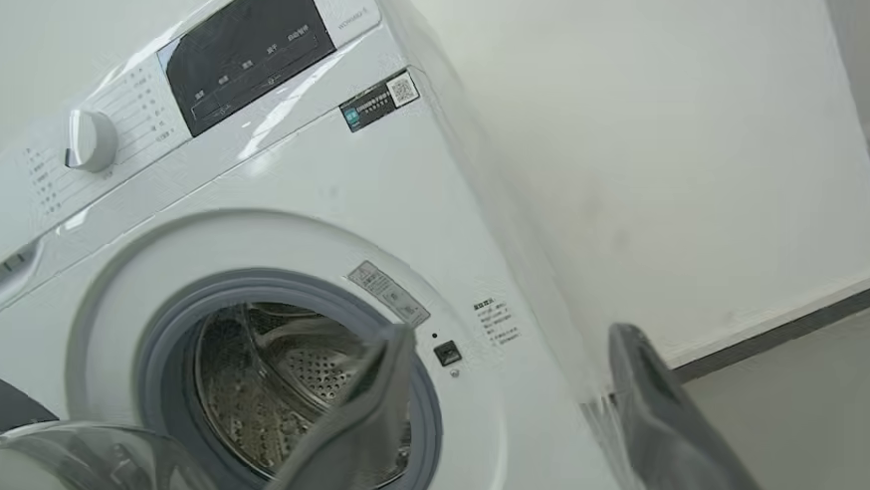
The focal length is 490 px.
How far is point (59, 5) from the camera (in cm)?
44.2
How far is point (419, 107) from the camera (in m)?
0.414
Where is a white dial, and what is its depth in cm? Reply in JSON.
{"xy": [92, 132], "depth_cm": 43.4}
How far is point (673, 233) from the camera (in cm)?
101.3
